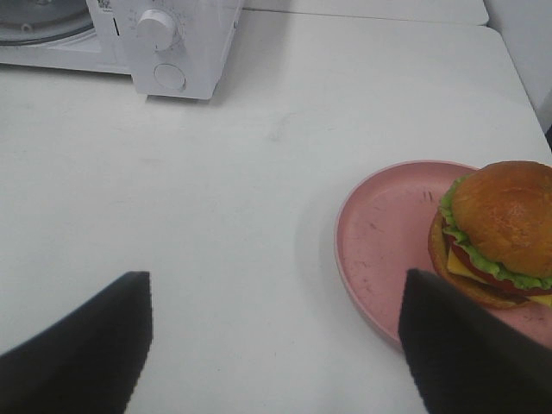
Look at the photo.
For the point at [375, 15] versus the burger at [500, 228], the deeper object is the point at [375, 15].
The distance between the lens and the pink plate at [379, 241] is 406 mm.
The depth of the point at [471, 393] is 85 mm.
